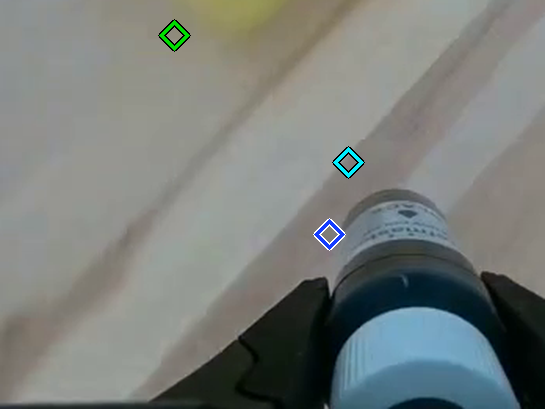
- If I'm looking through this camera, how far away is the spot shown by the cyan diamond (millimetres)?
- 200 millimetres
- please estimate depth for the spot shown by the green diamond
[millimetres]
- 216 millimetres
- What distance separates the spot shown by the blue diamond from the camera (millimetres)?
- 198 millimetres
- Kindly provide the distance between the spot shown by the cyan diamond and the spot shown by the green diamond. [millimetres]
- 89 millimetres
